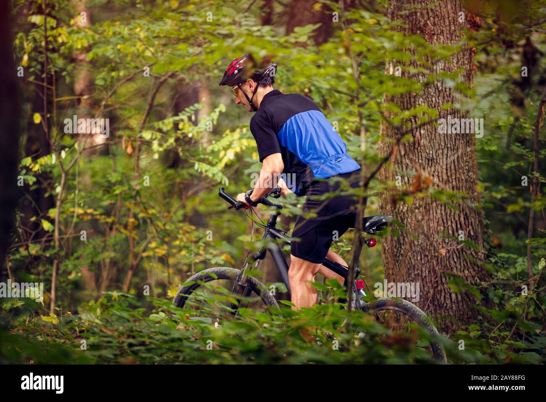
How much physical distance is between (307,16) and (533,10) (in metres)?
4.90

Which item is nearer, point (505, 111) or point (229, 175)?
point (505, 111)

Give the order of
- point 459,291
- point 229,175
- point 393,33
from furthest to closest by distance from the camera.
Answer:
point 229,175
point 393,33
point 459,291

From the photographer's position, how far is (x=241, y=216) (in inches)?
874

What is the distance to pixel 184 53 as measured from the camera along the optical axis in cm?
1267

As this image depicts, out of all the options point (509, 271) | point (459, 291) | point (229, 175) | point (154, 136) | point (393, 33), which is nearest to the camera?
point (459, 291)

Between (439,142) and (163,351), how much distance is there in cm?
423

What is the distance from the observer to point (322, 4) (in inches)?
551

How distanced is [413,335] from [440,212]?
413cm

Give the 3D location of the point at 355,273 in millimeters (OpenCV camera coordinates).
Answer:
(665, 583, 7996)

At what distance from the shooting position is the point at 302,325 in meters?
5.70

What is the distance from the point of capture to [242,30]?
10.6 metres

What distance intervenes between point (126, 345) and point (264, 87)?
2.91 m

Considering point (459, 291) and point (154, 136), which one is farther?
point (154, 136)

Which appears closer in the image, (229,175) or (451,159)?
(451,159)

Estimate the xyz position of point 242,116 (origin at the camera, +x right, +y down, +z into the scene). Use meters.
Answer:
(-0.59, -1.62, 18.95)

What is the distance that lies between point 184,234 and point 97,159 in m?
3.80

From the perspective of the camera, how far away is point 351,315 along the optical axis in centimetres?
575

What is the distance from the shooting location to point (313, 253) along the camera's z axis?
7.91 metres

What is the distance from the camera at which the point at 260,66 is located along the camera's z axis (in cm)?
667

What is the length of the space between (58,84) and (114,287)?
12.5 feet

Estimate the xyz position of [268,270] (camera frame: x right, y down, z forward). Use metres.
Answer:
(-0.06, 0.99, 14.01)

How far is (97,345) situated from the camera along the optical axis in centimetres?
641
